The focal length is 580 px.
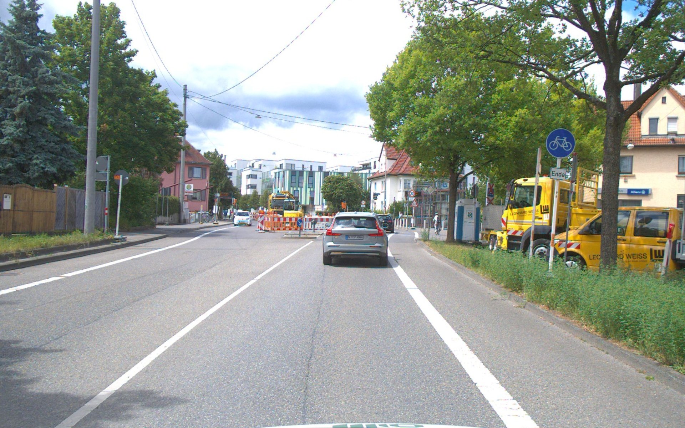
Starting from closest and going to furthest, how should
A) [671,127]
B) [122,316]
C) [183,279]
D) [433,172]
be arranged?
1. [122,316]
2. [183,279]
3. [433,172]
4. [671,127]

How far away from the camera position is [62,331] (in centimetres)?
728

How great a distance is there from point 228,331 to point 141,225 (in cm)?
3067

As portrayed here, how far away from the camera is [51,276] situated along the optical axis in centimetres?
1263

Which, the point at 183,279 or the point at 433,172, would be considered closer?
the point at 183,279

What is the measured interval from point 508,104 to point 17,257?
798 inches

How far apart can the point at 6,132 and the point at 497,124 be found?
828 inches

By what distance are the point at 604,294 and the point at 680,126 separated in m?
45.2

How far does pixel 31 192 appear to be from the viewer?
2160 centimetres

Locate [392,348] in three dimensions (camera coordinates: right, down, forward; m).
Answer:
(0.51, 1.49, 6.52)

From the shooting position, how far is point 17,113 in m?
25.1

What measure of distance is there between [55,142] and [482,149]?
20.5m

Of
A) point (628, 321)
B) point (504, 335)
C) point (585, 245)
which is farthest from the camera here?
point (585, 245)

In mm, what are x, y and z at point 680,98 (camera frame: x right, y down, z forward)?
(26041, -8320, 45130)

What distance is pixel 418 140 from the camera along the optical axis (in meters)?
27.5

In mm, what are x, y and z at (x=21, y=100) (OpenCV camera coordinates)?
(-14289, -4585, 25217)

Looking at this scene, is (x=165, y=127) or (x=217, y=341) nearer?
(x=217, y=341)

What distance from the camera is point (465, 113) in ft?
84.4

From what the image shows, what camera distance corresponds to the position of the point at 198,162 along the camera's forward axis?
255 ft

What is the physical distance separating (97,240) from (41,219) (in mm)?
4108

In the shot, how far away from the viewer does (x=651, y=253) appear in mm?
13150

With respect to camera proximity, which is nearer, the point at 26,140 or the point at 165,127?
the point at 26,140

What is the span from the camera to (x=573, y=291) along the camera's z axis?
8545 millimetres
